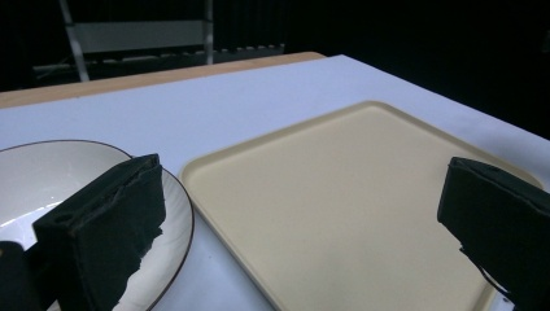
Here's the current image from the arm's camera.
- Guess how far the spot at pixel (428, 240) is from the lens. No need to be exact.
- 27 centimetres
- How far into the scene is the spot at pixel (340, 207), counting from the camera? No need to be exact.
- 29 centimetres
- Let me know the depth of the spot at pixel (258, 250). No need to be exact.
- 23 centimetres
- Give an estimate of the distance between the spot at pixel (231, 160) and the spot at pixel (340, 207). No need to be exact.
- 13 centimetres
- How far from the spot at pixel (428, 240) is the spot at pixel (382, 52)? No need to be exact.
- 101 centimetres
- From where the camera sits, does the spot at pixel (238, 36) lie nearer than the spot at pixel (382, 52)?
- no
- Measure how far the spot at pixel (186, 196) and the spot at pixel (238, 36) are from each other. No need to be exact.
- 254 centimetres
